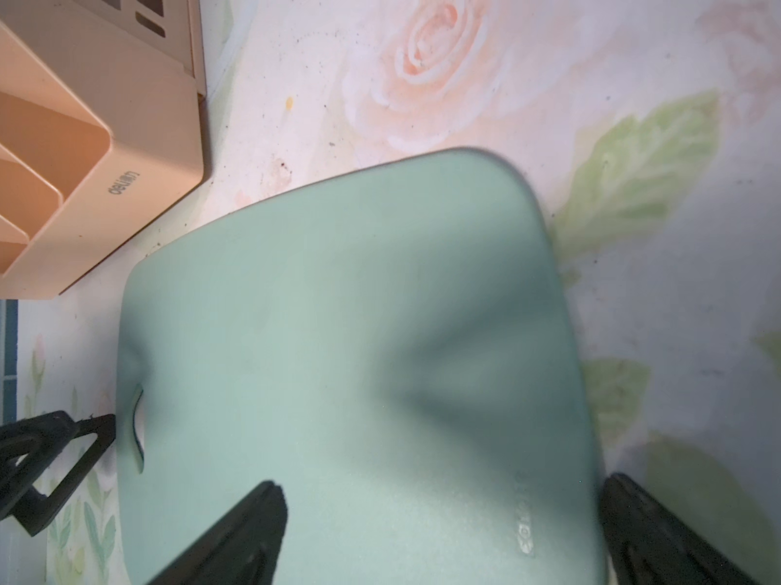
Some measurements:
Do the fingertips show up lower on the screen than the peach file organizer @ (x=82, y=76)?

yes

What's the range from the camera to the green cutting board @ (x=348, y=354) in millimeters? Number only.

145

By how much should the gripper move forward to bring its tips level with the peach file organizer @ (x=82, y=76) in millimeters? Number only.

125

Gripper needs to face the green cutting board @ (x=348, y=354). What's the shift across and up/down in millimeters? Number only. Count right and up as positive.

-36, 1

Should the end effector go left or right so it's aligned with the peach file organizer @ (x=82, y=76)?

left

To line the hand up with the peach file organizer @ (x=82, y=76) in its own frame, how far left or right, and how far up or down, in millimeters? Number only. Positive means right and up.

-171, 106

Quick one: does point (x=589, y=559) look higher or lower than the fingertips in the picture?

lower

